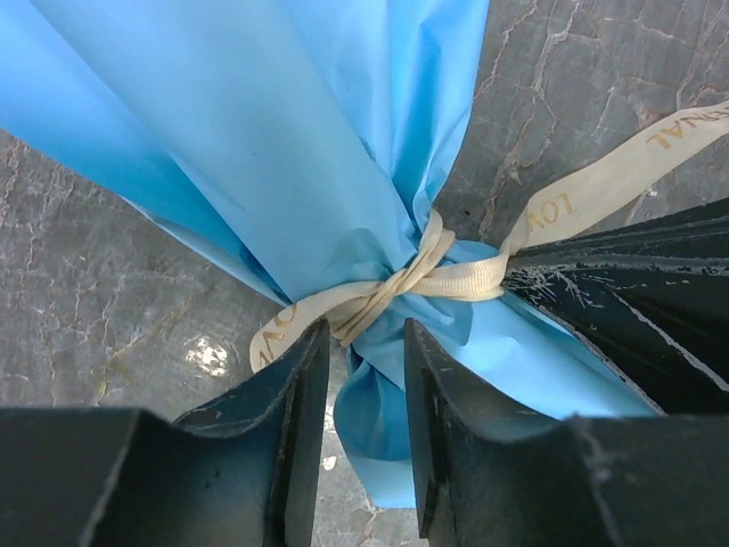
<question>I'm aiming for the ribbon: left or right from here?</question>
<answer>Right</answer>
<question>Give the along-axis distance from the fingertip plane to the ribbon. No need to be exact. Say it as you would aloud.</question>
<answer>Seventy-six millimetres</answer>
